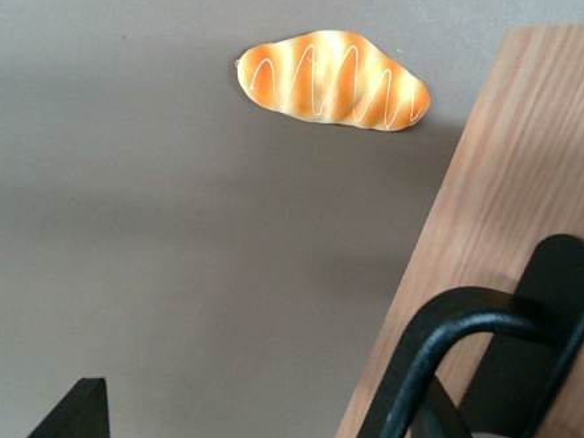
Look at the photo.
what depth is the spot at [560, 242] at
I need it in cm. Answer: It's 13.9 cm away.
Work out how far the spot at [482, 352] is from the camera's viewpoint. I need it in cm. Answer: Roughly 16.2 cm from the viewpoint.
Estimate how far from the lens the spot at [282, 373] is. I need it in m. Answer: 0.445 m.
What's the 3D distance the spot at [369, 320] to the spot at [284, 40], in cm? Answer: 23.5 cm
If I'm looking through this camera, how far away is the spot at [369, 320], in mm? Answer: Somewhere near 434 mm.
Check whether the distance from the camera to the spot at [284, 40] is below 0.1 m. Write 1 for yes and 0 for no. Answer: 0
